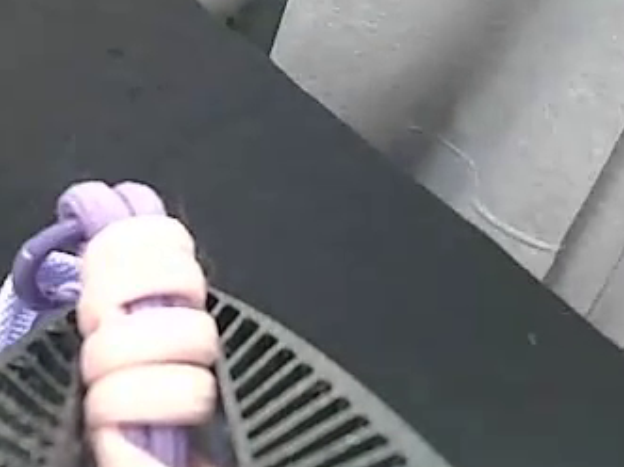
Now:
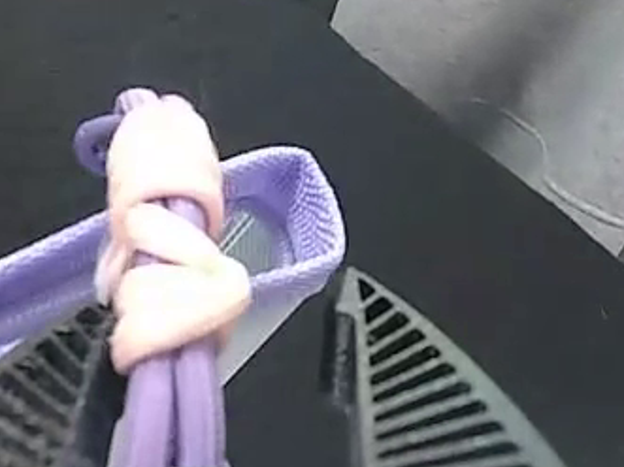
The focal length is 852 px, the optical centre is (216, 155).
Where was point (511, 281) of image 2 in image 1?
[432, 305]
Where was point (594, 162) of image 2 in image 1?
[519, 186]
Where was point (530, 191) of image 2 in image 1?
[452, 217]
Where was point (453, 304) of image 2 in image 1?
[377, 328]
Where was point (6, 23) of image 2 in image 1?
out of view
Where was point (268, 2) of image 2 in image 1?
[206, 37]
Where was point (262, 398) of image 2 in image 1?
hidden
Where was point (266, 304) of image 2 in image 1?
moved
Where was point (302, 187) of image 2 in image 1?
moved
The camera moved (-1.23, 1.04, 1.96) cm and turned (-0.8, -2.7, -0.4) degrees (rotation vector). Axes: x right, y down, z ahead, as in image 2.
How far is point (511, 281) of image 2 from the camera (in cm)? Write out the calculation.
In image 1: (432, 305)
Lens distortion: small
Corrected for the turn = (432, 305) rotated by (0.8, 2.7, 0.4) degrees = (474, 296)
Parallax in x = 474 − 511 = -37 px
Pixels from centre = 474 − 216 = 258 px
Depth = (focal length × move right − pixels from centre × move ahead) / parallax = (852 × (-1.23) − 258 × 1.96) / (-37) = (-1047.96 − 505.68) / (-37) = -1553.64 / (-37) = 42.0 cm
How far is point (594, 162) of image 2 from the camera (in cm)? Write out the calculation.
In image 1: (519, 186)
Lens distortion: small
Corrected for the turn = (519, 186) rotated by (0.8, 2.7, 0.4) degrees = (565, 177)
Parallax in x = 565 − 594 = -29 px
Pixels from centre = 565 − 216 = 349 px
Depth = (focal length × move right − pixels from centre × move ahead) / parallax = (852 × (-1.23) − 349 × 1.96) / (-29) = (-1047.96 − 684.04) / (-29) = -1732 / (-29) = 59.7 cm
